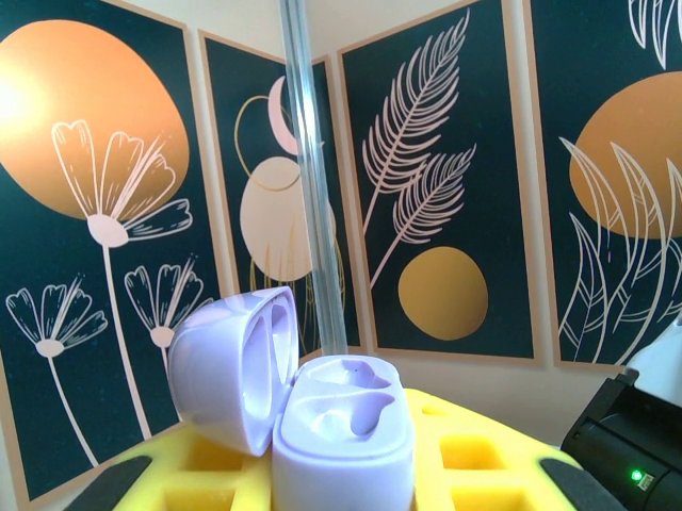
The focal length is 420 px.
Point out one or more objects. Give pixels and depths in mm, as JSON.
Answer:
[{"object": "greyish-lilac charging case", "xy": [341, 437], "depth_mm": 61}, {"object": "metal post", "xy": [314, 181], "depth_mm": 898}]

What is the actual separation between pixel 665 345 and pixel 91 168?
61.6 cm

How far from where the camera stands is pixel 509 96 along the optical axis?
2.244 feet

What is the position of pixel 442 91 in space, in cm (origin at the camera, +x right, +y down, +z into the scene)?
(18.4, -29.6, 74.3)

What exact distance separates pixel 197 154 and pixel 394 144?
14.30 inches

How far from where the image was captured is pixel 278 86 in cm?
86.2

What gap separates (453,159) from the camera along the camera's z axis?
2.466 ft

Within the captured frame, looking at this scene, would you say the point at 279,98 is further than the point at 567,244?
Yes

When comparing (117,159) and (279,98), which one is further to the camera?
(279,98)

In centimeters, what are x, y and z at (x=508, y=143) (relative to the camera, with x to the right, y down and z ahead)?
(28.2, -19.0, 69.6)

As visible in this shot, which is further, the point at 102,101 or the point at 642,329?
the point at 642,329

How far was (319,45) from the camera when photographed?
87.3cm

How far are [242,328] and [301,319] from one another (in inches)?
32.76

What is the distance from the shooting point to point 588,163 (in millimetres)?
638

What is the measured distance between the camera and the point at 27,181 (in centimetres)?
48.9

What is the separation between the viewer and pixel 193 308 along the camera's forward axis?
2.188 ft

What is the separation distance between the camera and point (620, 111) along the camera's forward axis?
606mm

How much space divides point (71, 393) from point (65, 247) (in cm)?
18.0
